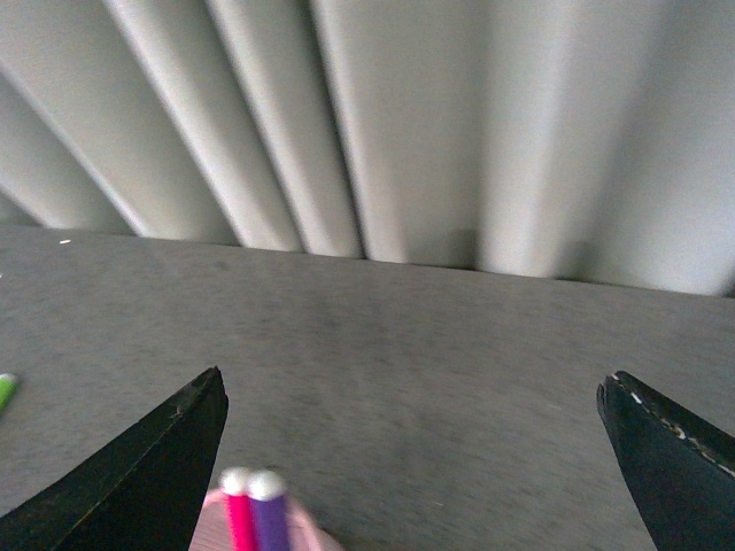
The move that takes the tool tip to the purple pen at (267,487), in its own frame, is 52 mm left, 109 mm down and 52 mm forward.
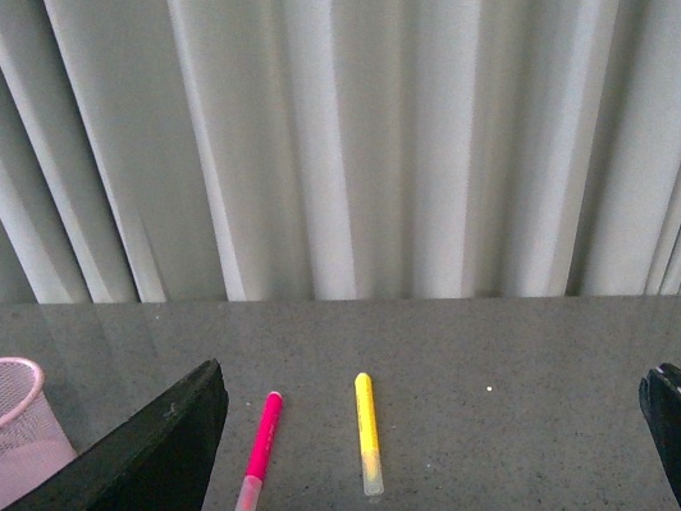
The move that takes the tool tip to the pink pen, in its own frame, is 113 mm left, 284 mm down and 212 mm forward.
